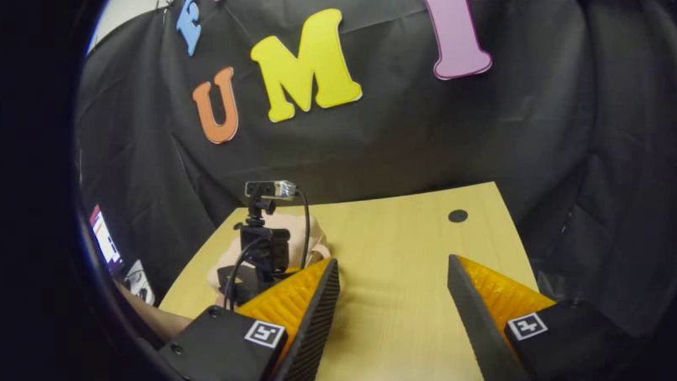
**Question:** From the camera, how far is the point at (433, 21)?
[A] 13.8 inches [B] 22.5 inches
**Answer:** B

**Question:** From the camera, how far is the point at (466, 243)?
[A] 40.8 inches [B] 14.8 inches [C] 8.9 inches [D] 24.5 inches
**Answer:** D

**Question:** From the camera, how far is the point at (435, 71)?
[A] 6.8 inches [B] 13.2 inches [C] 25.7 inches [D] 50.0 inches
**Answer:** C

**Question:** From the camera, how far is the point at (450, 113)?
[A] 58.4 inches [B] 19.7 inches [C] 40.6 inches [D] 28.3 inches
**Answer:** D

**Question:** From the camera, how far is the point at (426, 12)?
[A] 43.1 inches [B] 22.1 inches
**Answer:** B

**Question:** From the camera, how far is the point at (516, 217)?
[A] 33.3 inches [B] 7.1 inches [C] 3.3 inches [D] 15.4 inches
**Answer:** A

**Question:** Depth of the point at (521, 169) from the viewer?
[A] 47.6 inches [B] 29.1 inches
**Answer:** B

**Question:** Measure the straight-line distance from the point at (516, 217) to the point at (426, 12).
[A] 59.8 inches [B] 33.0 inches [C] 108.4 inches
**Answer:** B

